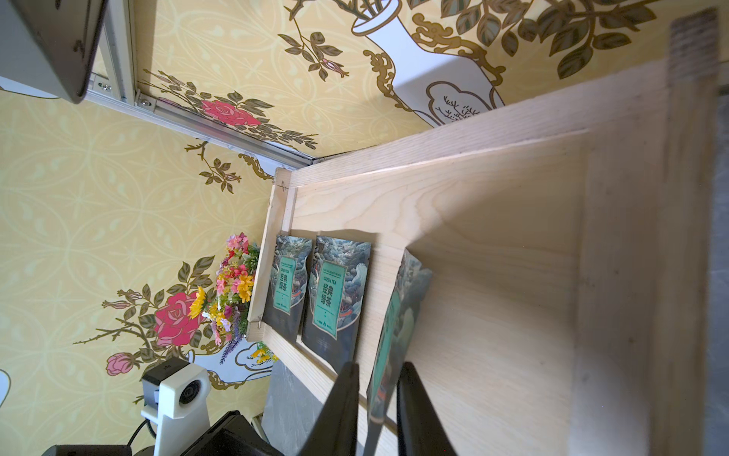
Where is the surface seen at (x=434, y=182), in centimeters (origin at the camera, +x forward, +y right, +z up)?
(15.1, 3.7, 2.6)

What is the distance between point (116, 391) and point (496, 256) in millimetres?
824

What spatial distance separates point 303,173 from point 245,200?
52.1 centimetres

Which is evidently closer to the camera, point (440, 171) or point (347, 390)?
point (347, 390)

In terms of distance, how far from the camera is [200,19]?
12.23 inches

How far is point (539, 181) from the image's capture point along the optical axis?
0.360 feet

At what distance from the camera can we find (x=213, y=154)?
0.65 meters

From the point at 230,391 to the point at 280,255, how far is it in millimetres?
663

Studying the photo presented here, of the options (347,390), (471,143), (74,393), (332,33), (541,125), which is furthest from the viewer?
(74,393)

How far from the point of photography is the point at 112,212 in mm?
539

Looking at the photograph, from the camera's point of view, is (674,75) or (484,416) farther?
(484,416)

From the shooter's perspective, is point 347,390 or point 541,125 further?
point 541,125

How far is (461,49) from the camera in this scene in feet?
0.90

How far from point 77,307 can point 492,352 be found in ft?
2.52

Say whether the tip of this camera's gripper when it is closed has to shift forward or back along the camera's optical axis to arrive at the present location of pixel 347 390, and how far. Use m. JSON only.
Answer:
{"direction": "back", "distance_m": 0.019}

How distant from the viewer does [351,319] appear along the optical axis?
0.18m

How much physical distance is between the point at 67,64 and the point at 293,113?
1.243 feet

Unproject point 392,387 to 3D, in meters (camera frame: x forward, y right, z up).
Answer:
(0.093, 0.007, -0.053)

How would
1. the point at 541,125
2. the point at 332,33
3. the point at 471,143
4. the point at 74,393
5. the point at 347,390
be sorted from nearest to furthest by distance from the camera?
the point at 347,390, the point at 541,125, the point at 471,143, the point at 332,33, the point at 74,393

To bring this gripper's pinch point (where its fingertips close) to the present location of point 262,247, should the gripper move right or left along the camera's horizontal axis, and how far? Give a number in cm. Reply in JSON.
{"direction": "left", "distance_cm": 12.3}

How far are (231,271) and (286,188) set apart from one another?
36.5 centimetres

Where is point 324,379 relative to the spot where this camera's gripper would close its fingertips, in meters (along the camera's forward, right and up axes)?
(0.095, -0.036, -0.054)

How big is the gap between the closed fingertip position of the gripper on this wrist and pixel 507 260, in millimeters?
73

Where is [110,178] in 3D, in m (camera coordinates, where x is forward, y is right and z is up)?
(0.535, -0.549, 0.100)

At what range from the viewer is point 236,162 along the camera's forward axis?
2.268ft

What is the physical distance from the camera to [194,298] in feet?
2.12

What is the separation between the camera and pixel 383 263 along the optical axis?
171 mm
